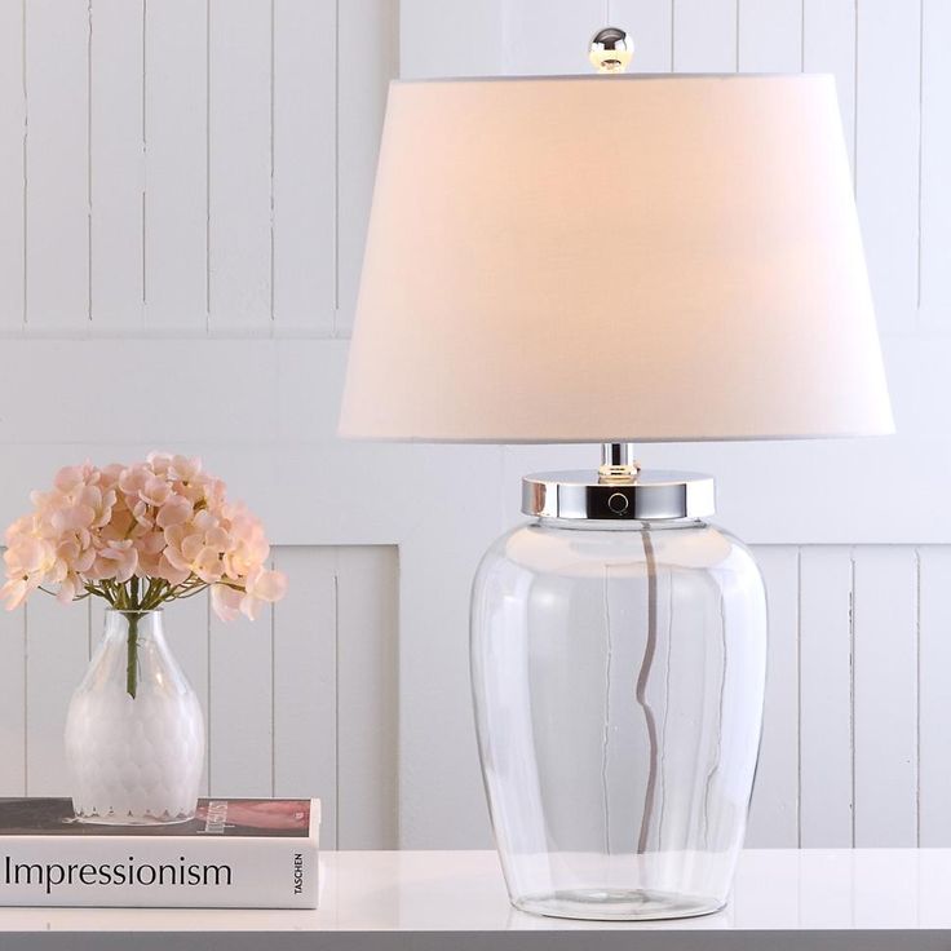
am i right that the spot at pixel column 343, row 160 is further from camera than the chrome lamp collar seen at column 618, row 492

Yep.

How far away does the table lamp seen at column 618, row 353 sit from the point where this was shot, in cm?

146.4cm.

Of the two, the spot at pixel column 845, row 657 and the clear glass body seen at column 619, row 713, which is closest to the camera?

The clear glass body seen at column 619, row 713.

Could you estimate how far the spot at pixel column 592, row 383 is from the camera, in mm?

1463mm.

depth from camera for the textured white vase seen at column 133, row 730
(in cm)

168.8cm.

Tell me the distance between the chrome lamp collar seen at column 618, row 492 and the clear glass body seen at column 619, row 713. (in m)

0.148m.

